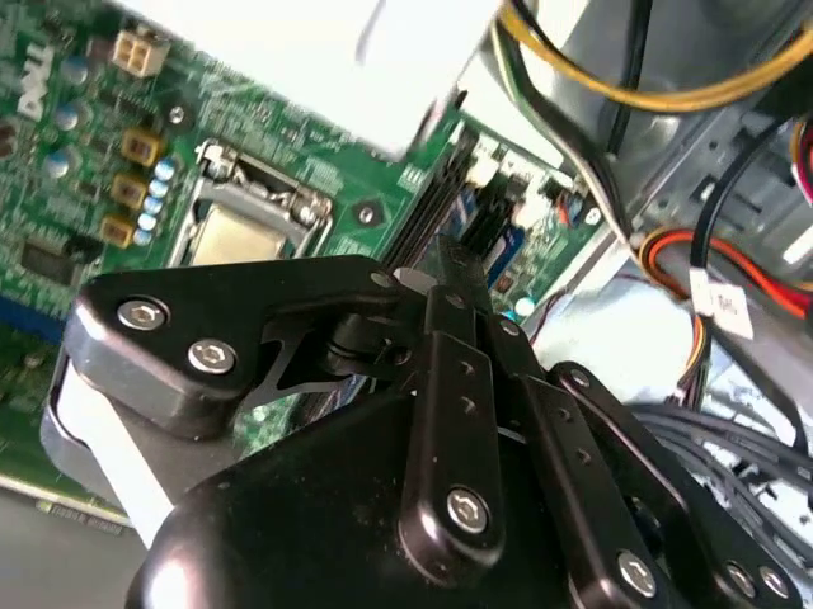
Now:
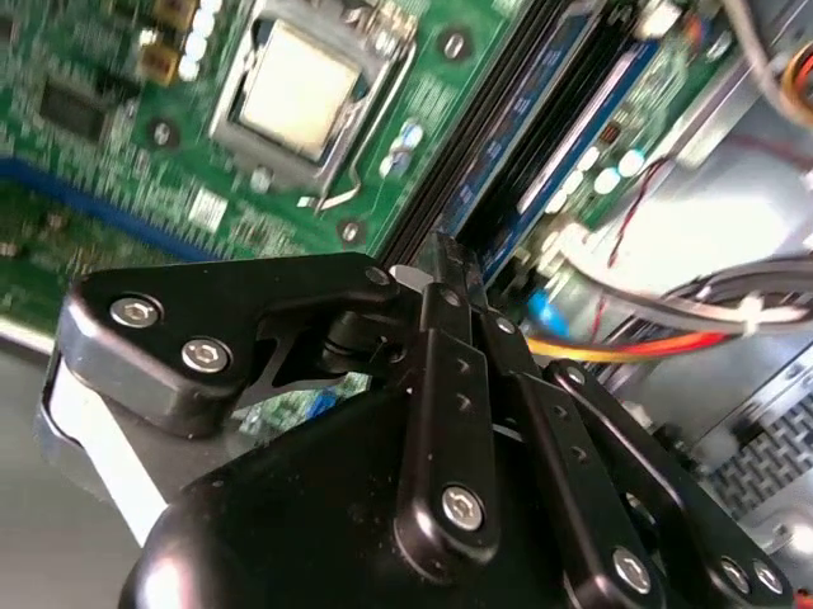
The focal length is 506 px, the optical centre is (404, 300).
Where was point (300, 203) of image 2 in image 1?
hidden
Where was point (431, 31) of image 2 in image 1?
[346, 204]
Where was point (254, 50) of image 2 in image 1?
[196, 223]
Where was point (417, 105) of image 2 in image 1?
hidden
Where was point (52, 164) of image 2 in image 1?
[32, 300]
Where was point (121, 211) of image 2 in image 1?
hidden
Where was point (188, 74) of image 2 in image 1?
[142, 240]
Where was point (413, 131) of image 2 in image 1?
hidden
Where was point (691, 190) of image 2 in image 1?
[591, 313]
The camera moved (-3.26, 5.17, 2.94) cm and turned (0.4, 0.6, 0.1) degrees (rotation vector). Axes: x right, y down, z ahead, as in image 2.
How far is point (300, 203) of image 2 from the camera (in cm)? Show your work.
In image 1: hidden, so can't triangulate
Depth ≈ 18.7 cm
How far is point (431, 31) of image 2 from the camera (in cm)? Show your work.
In image 1: (346, 204)
Lens distortion: small
With the camera's turn undone = (346, 204) rotated by (-0.4, -0.6, -0.1) degrees = (341, 208)
Shift in y = 208 - 31 = 177 px
Pixels from centre = 208 - 300 = -92 px
Depth = (focal length · move down - pixels from centre · move ahead) / shift = (506 · 5.17 - (-92) · 2.94) / 177 = (2616.02 - (-270.48)) / 177 = 2886.5 / 177 = 16.3 cm
